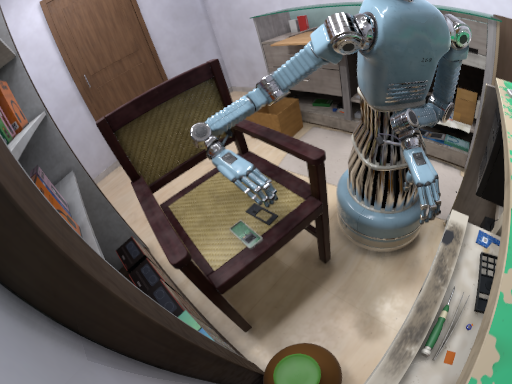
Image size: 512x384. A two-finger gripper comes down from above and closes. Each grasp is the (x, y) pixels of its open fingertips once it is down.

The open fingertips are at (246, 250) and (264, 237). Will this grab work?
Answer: No

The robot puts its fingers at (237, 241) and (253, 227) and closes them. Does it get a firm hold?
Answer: Yes

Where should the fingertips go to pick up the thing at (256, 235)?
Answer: [[236, 241], [254, 227]]

